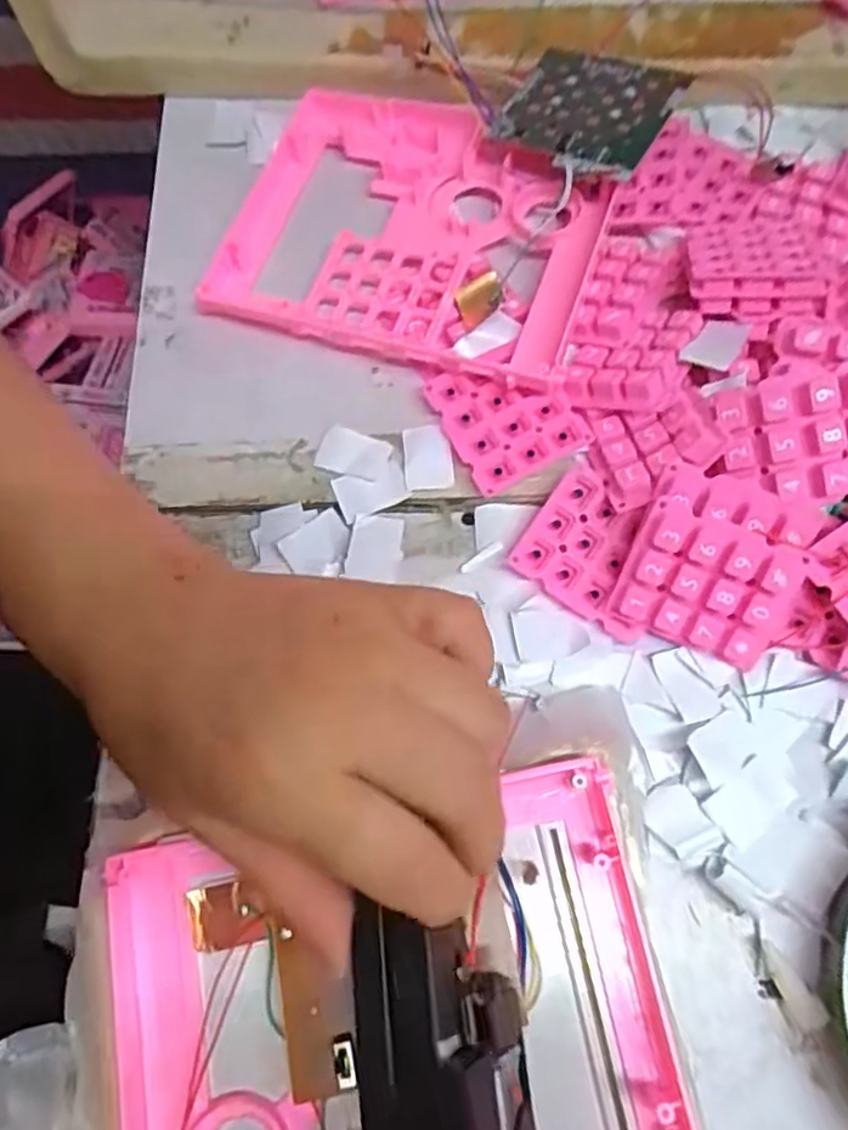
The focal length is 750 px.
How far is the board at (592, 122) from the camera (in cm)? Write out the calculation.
Edges: (527, 77), (658, 136)
Physical size ≈ 6.3 cm
Size in the image = √((658 − 527)² + (136 − 77)²) = 144 px
Distance from the camera = focal length × physical size ÷ size in the image = 750 × 6.3 ÷ 144 = 32.8 cm
